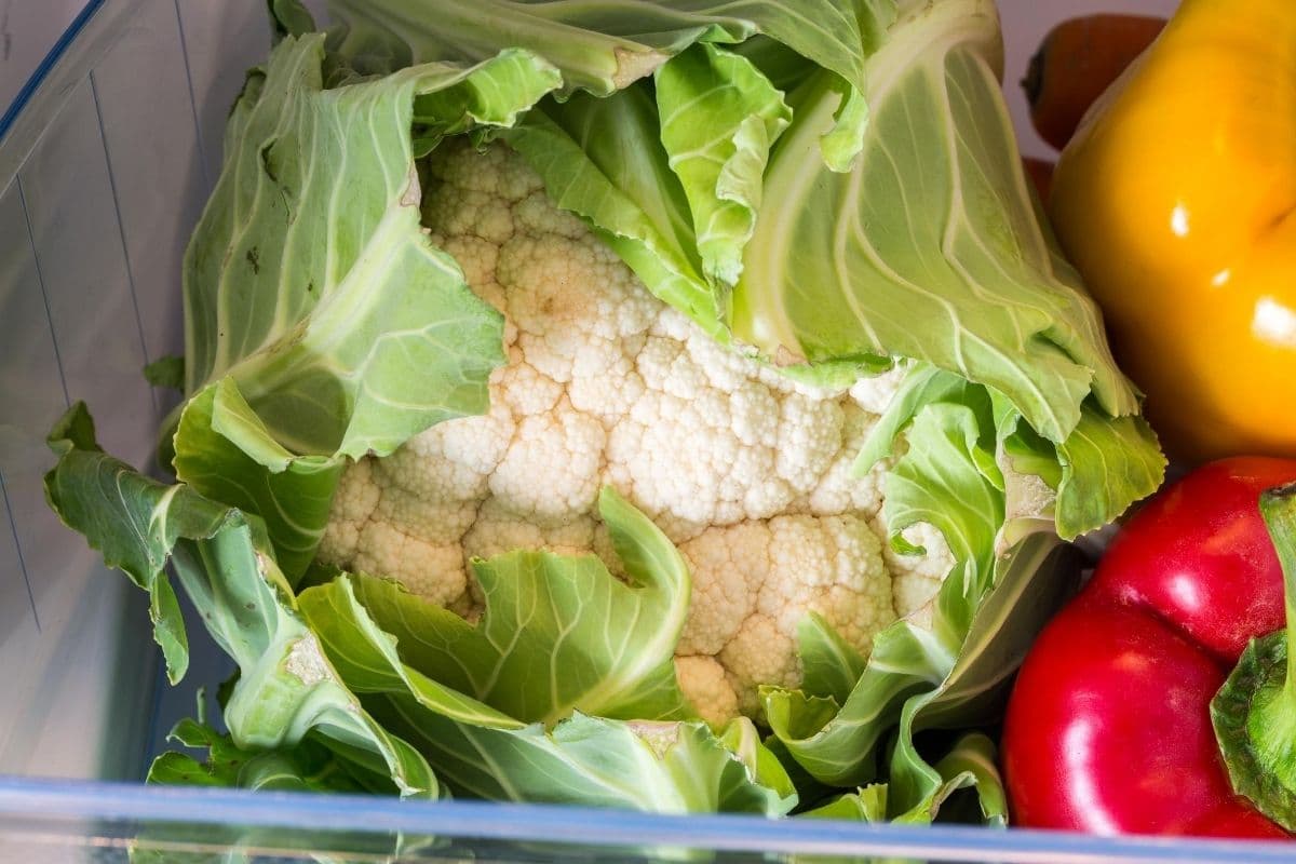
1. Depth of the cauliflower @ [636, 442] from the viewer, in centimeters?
46.2 centimeters
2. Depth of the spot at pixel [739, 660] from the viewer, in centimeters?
46.8 centimeters
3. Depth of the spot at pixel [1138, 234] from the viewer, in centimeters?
47.8 centimeters
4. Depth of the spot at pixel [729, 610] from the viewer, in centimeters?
46.7 centimeters
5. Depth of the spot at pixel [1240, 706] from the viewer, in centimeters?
43.8 centimeters
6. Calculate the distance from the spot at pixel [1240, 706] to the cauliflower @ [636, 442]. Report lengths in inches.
5.6 inches
